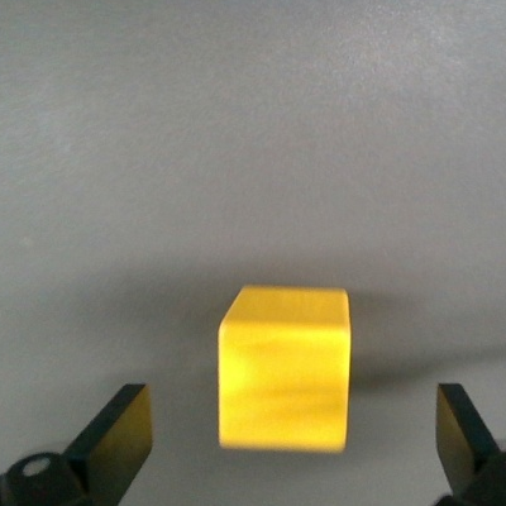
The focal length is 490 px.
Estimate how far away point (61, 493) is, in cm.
9.4
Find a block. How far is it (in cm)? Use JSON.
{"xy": [283, 386], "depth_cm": 17.3}
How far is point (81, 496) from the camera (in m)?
0.089
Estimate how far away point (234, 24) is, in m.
0.207
